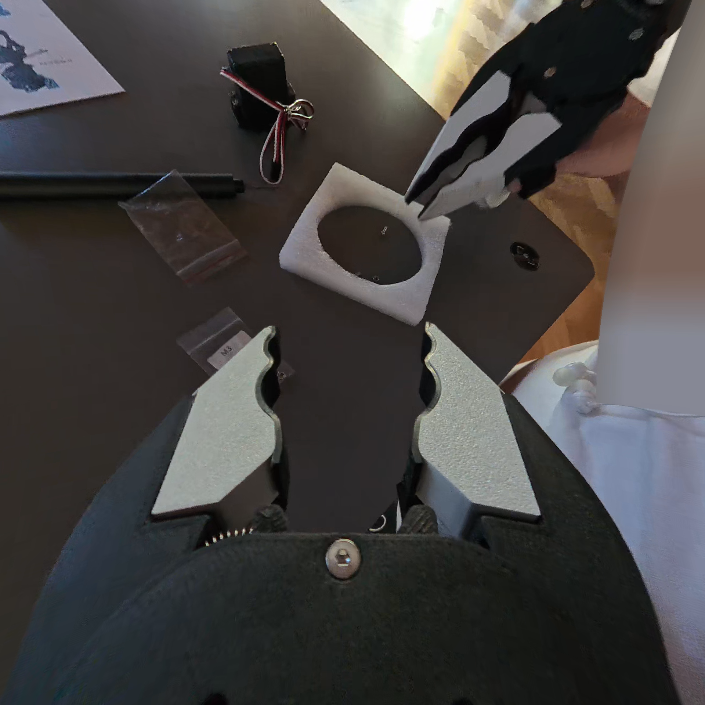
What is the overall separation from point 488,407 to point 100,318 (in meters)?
0.218

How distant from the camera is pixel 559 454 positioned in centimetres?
7.3

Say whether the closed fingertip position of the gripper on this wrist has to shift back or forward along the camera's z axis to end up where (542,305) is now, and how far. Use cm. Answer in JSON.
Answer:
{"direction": "forward", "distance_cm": 12.8}

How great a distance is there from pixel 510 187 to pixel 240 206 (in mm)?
213

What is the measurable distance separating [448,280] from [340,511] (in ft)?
0.669

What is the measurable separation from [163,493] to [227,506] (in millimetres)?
15

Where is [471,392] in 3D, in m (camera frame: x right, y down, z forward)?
(0.037, 0.012, 0.091)

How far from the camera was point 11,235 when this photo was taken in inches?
7.29

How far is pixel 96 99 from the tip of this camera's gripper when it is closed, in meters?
0.296

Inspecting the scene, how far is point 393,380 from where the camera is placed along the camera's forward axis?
0.214 m

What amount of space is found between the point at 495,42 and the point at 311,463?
15.286 ft

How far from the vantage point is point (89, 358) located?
0.171m

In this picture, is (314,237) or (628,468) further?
(314,237)

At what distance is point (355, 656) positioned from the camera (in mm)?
40

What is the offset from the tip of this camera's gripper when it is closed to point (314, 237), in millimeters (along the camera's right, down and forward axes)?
(-28, -74, 75)

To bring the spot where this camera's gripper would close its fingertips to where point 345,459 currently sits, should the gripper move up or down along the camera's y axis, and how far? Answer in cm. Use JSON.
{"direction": "down", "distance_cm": 8.2}

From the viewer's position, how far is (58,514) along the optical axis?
0.469 feet

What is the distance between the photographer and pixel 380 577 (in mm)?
48

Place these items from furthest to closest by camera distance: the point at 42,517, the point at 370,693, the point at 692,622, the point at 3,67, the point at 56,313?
the point at 3,67, the point at 56,313, the point at 42,517, the point at 692,622, the point at 370,693

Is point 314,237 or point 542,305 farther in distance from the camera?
point 542,305

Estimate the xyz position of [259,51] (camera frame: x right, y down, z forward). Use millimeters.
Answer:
(-72, -234, 230)

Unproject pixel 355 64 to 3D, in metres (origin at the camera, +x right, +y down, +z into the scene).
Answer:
(0.003, -0.344, 0.354)

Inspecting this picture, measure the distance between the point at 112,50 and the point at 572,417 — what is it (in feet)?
1.548

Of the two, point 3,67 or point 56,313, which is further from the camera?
point 3,67

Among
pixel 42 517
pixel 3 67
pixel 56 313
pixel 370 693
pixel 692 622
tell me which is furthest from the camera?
pixel 3 67

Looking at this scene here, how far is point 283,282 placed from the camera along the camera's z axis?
8.70 inches

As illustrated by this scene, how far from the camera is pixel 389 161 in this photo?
0.994 ft
